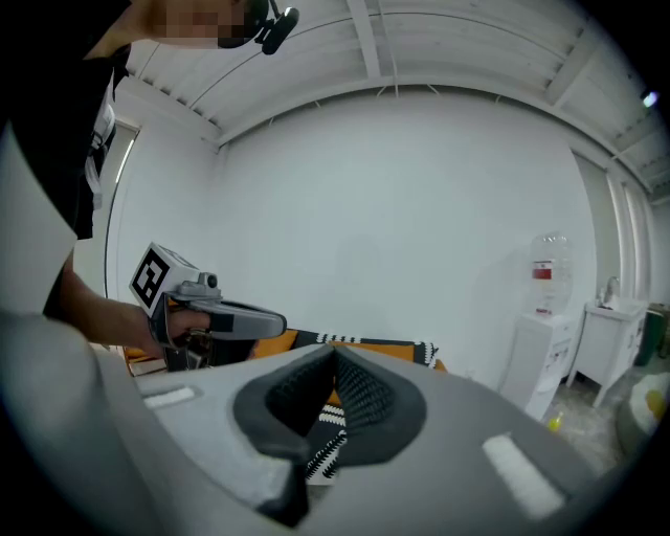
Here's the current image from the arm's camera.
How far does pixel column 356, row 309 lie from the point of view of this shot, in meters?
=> Its depth is about 1.013 m.
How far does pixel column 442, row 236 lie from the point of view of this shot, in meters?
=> Its depth is about 0.879 m.
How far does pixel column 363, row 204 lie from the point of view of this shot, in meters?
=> Its depth is about 1.043 m.
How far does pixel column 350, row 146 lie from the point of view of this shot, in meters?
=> Its depth is about 1.100 m.
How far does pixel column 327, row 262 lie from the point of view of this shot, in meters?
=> Its depth is about 1.090 m.
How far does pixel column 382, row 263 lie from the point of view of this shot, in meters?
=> Its depth is about 0.984 m.
